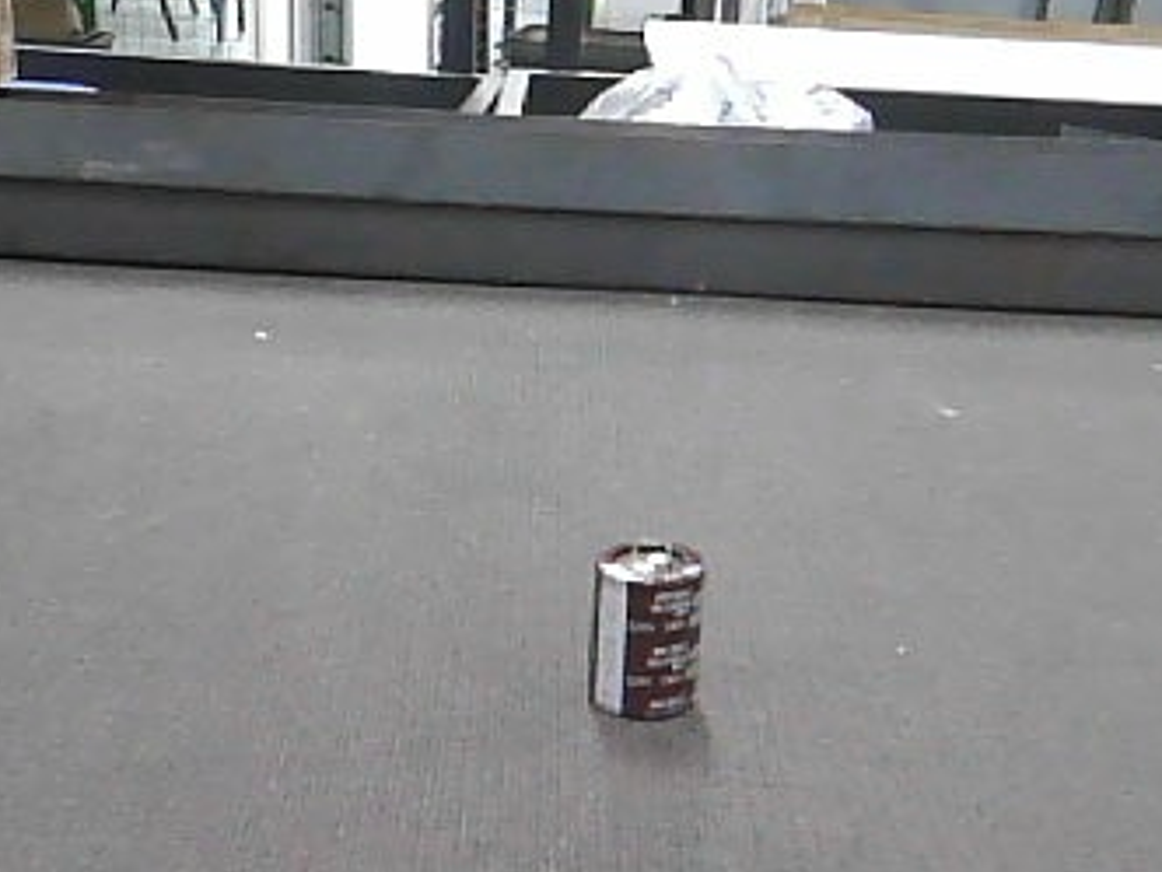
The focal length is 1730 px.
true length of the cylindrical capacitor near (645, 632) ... 49mm
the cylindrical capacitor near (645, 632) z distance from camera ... 472mm
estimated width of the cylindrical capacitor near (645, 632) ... 29mm
